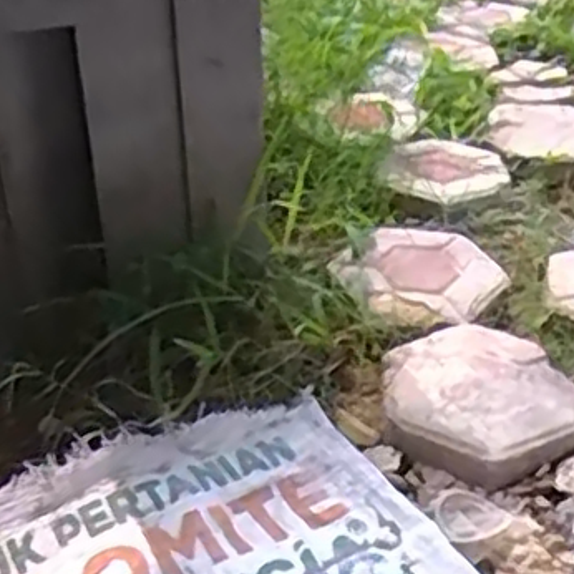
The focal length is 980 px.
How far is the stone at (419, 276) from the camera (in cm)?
120.1
